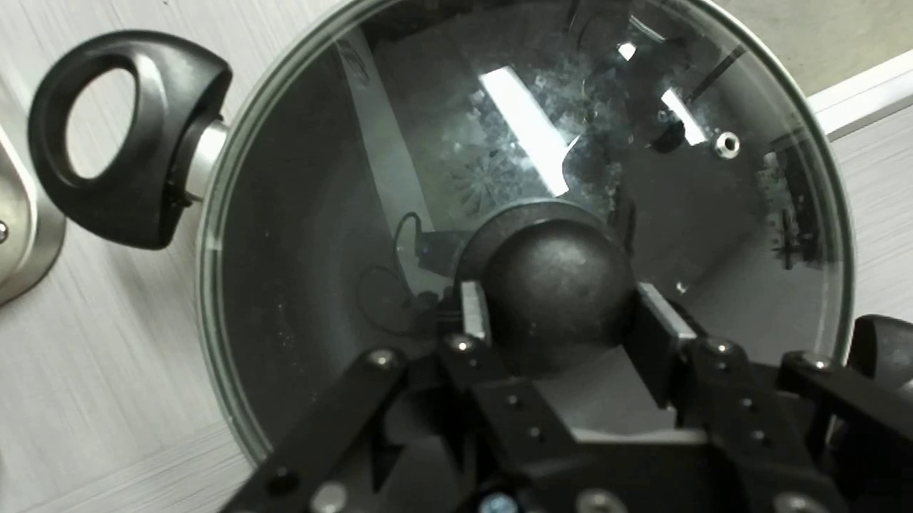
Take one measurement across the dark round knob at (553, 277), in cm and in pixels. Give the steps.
Real size ≈ 4.5 cm
Edges: (537, 222), (579, 363)
Size in the image = √((579 − 537)² + (363 − 222)²) = 147 px
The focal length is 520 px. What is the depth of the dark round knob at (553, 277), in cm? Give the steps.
Depth = focal length × real size / size in the image = 520 × 4.5 / 147 = 15.9 cm
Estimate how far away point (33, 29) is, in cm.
30.1
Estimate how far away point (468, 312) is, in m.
0.145
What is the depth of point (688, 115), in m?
0.221
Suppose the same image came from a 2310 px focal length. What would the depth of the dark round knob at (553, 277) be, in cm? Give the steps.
Depth = focal length × real size / size in the image = 2310 × 4.5 / 147 = 70.7 cm
